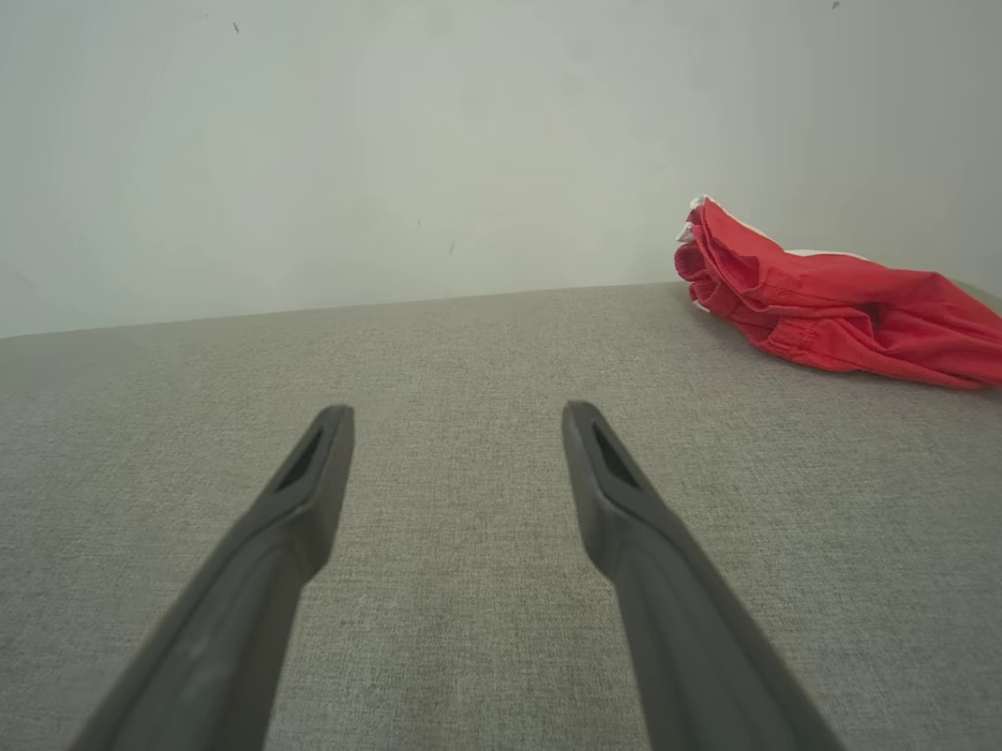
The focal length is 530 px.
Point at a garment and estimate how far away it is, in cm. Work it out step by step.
Position in the image: (831, 310)
Endpoints: (840, 371), (875, 263)
Apparent span = √((875 - 840)² + (371 - 263)²) = 114 px
True span ≈ 6.1 cm
Depth = focal length · true span / apparent span = 530 · 6.1 / 114 = 28.4 cm
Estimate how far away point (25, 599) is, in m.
0.211
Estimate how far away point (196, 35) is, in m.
0.492
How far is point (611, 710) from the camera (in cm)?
15.5
